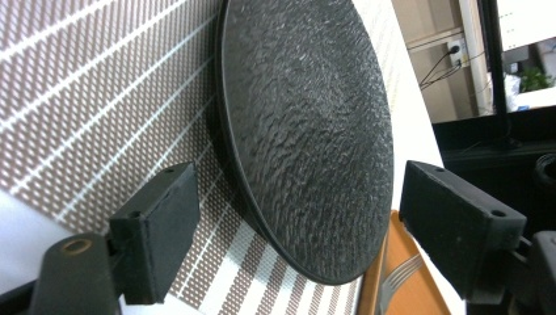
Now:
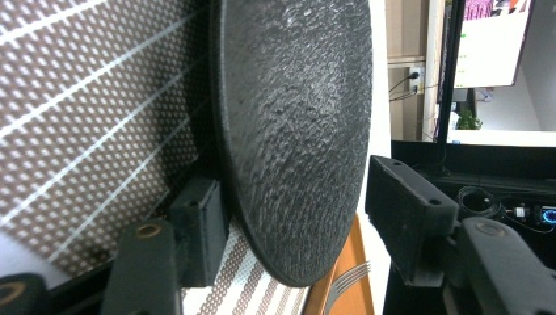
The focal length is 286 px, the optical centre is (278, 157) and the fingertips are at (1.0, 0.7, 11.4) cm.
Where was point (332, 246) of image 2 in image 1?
[369, 245]
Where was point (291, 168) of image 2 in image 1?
[316, 184]
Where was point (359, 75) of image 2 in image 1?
[370, 85]
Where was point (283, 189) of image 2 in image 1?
[309, 206]
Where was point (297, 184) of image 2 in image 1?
[322, 198]
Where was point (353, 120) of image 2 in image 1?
[372, 126]
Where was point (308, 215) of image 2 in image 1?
[339, 223]
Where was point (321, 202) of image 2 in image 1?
[351, 209]
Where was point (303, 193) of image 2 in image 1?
[330, 205]
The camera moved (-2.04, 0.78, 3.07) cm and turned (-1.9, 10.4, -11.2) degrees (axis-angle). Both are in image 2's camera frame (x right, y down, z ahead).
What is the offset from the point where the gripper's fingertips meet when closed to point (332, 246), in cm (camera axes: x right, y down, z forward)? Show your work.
In image 1: (369, 245)
Lens distortion: small
With the camera's turn undone = (369, 245) rotated by (1.9, -10.4, 11.2) degrees = (297, 242)
Disparity in x = 297 - 332 = -35 px
Pixels from centre = 297 - 278 = 19 px
Depth = (focal length × move right - pixels from centre × move ahead) / disparity = (286 × (-2.04) - 19 × 3.07) / (-35) = (-583.44 - 58.33) / (-35) = -641.77 / (-35) = 18.3 cm
Right of the camera = (x - centre x) × depth / focal length = (332 - 278) × 18.3 / 286 = 3.5 cm
Down from the camera = (y - centre y) × depth / focal length = (246 - 157) × 18.3 / 286 = 5.7 cm
Offset = (right, down, depth) - fingertips = (3.5, 5.7, 18.3) - (1.0, 0.7, 11.4) = (2.5, 5.0, 6.9) cm
Between the fingers? no
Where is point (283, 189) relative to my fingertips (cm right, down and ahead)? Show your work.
In image 1: (309, 206)
Lens distortion: small
With the camera's turn undone = (309, 206) rotated by (1.9, -10.4, 11.2) degrees = (248, 196)
Disparity in x = 248 - 283 = -35 px
Pixels from centre = 248 - 278 = -30 px
Depth = (focal length × move right - pixels from centre × move ahead) / disparity = (286 × (-2.04) - (-30) × 3.07) / (-35) = (-583.44 - (-92.1)) / (-35) = -491.34 / (-35) = 14.0 cm
Right of the camera = (x - centre x) × depth / focal length = (283 - 278) × 14.0 / 286 = 0.2 cm
Down from the camera = (y - centre y) × depth / focal length = (189 - 157) × 14.0 / 286 = 1.6 cm
Offset = (right, down, depth) - fingertips = (0.2, 1.6, 14.0) - (1.0, 0.7, 11.4) = (-0.8, 0.9, 2.6) cm
Between the fingers? no
